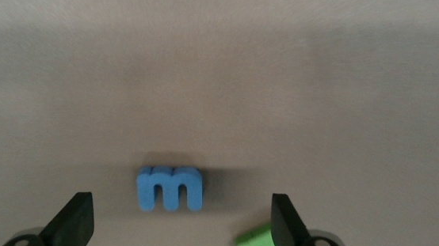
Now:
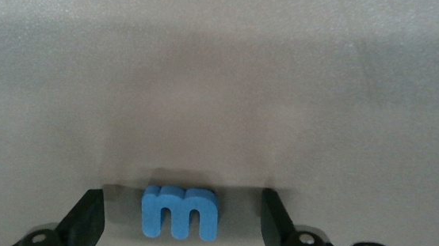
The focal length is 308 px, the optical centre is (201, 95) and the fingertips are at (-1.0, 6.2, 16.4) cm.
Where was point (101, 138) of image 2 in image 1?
[98, 129]
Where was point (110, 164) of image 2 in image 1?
[107, 150]
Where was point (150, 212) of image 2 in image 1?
[145, 189]
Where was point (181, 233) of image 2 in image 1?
[172, 205]
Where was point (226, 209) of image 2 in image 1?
[209, 182]
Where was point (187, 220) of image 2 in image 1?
[176, 194]
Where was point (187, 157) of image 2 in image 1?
[174, 141]
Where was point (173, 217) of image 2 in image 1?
[165, 192]
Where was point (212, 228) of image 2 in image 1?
[198, 199]
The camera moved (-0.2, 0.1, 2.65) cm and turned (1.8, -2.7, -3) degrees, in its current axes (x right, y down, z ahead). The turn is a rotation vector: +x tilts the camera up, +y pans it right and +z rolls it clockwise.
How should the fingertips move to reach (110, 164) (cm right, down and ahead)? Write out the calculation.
Match in image 1: (107, 150)
Lens distortion: small
With the camera's turn undone = (107, 150) rotated by (-1.8, 2.7, 3) degrees = (119, 155)
Shift in x = 119 - 110 = 9 px, too small to triangulate
Depth ~ 14.9 cm
Right of the camera = (x - centre x) * depth / focal length = (110 - 201) * 14.9 / 308 = -4.4 cm
Down from the camera = (y - centre y) * depth / focal length = (164 - 95) * 14.9 / 308 = 3.3 cm
Offset = (right, down, depth) - fingertips = (-4.4, 3.3, 14.9) - (-1.0, 6.2, 16.4) = (-3.4, -2.9, -1.5) cm
Would closing now pinch that exact spot? no
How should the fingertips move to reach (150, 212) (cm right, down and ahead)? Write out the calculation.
Match in image 1: (145, 189)
Lens distortion: small
With the camera's turn undone = (145, 189) rotated by (-1.8, 2.7, 3) degrees = (154, 196)
Shift in y = 196 - 212 = -16 px
Pixels from centre = 196 - 95 = 101 px
Depth = (focal length * move down - pixels from centre * move ahead) / shift = (308 * 0.1 - 101 * 2.65) / (-16) = (30.8 - 267.65) / (-16) = -236.85 / (-16) = 14.8 cm
Right of the camera = (x - centre x) * depth / focal length = (150 - 201) * 14.8 / 308 = -2.5 cm
Down from the camera = (y - centre y) * depth / focal length = (212 - 95) * 14.8 / 308 = 5.6 cm
Offset = (right, down, depth) - fingertips = (-2.5, 5.6, 14.8) - (-1.0, 6.2, 16.4) = (-1.5, -0.6, -1.6) cm
Would closing now pinch that exact spot? yes
